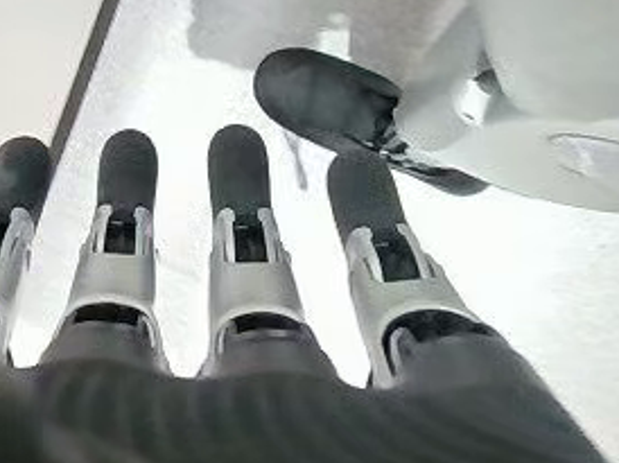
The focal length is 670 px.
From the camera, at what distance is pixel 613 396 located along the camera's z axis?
20.87 inches

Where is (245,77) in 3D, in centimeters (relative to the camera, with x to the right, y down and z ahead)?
(-4.9, -12.2, 52.8)

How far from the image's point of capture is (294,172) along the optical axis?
1.782 ft

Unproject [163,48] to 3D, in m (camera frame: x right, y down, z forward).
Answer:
(-0.116, -0.150, 0.529)

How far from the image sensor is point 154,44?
52.9 cm

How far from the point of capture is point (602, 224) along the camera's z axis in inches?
20.33

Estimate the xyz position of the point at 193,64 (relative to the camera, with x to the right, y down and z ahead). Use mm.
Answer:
(-91, -136, 530)

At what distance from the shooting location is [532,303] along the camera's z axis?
0.530 meters

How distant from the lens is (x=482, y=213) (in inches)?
20.66

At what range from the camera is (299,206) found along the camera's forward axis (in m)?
0.549

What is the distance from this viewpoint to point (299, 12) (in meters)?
0.516

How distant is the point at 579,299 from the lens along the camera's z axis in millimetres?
525
